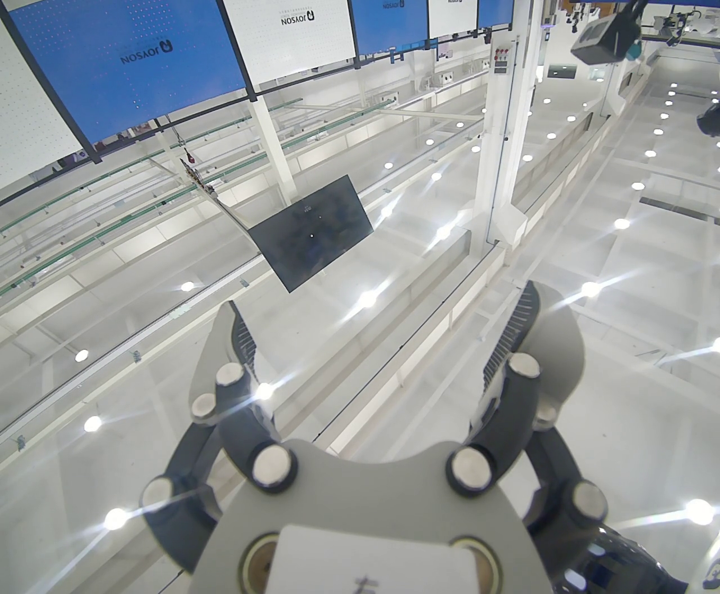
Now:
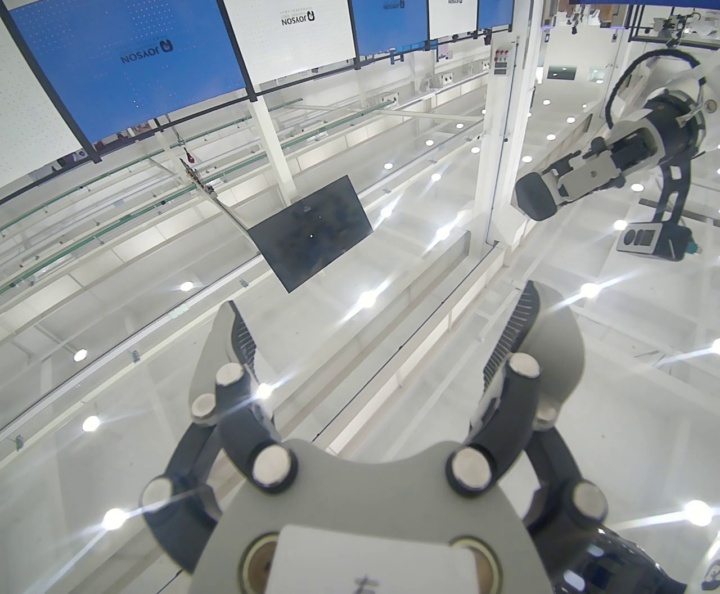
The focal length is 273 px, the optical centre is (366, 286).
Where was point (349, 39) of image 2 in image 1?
[349, 38]
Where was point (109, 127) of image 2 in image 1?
[109, 128]
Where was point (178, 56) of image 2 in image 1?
[178, 56]
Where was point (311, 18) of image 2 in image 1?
[311, 17]
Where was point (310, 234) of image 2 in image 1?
[310, 234]
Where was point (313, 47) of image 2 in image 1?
[313, 47]
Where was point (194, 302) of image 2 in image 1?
[195, 302]
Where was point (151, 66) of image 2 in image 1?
[150, 67]
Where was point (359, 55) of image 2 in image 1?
[359, 54]
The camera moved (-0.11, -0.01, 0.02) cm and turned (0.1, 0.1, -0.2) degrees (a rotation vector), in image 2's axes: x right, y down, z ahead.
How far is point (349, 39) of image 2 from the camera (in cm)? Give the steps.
Same point in image 1: (349, 38)
Lens distortion: too large to triangulate
Depth by eye ≈ 278.4 cm
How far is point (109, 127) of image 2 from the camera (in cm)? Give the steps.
Same point in image 1: (109, 128)
Lens distortion: too large to triangulate
Depth by eye ≈ 193.8 cm
